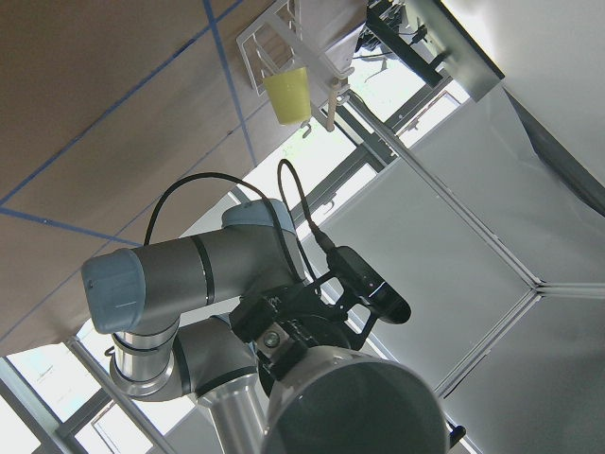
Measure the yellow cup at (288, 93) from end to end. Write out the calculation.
Actual span: about 8.1 cm
Opposite edges: (283, 73), (297, 122)
Span in pixels = sqrt((297 - 283)^2 + (122 - 73)^2) = 51 px
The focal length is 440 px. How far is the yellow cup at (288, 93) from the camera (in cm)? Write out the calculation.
Distance from the camera = focal length * actual span / span in pixels = 440 * 8.1 / 51 = 69.9 cm
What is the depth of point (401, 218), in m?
2.704
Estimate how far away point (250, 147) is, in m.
1.225
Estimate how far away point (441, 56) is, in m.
1.181
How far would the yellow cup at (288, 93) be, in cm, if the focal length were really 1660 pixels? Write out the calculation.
Distance from the camera = focal length * actual span / span in pixels = 1660 * 8.1 / 51 = 263.6 cm
